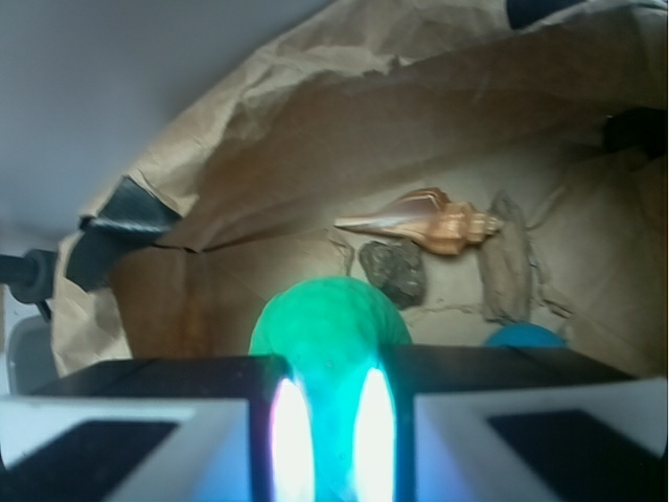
Q1. is the camera less than 2 inches away from the blue ball located at column 524, row 334
A1. No

Q2. Depth of the dark grey rock located at column 393, row 269 from the viewer (inches)? Leave out the unit.
A2. 6.5

Q3. what's the real distance the striped brown shell located at column 417, row 220 to the flat tan stone located at column 506, row 269
Use inches. Leave out the unit.
A3. 1.9

